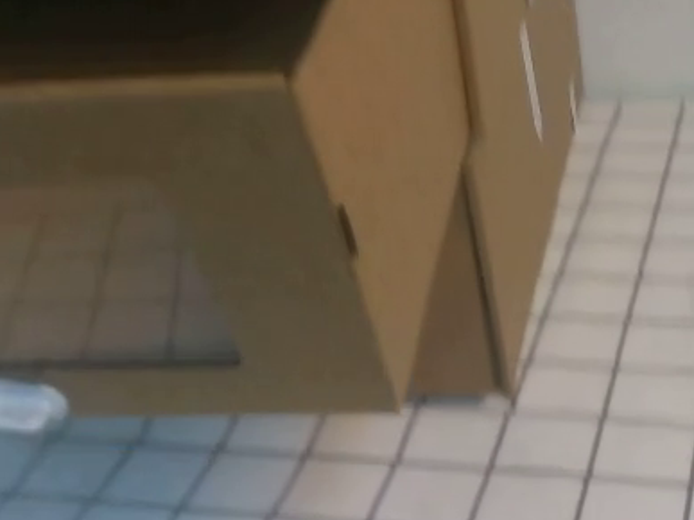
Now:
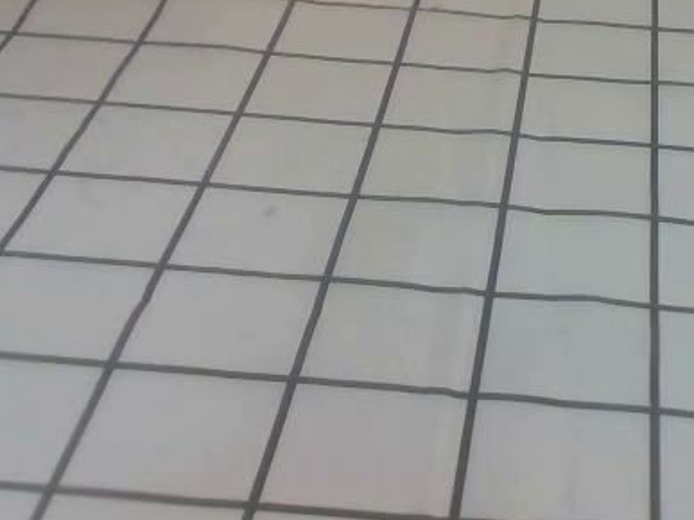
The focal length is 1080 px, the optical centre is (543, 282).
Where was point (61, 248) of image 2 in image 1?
out of view
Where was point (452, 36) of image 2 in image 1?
out of view
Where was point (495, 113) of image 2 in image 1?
out of view
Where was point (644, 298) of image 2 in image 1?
out of view
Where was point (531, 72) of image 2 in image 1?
out of view
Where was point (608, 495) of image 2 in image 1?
out of view
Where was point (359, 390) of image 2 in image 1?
out of view
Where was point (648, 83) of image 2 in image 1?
out of view
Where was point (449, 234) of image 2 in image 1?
out of view
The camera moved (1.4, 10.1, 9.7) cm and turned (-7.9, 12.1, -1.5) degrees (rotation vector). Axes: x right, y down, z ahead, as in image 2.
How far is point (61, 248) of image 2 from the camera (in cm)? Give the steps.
Match in image 1: out of view, so can't triangulate
Depth by eye ≈ 31.1 cm
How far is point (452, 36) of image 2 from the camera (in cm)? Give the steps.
Match in image 1: out of view, so can't triangulate
Depth by eye ≈ 40.2 cm
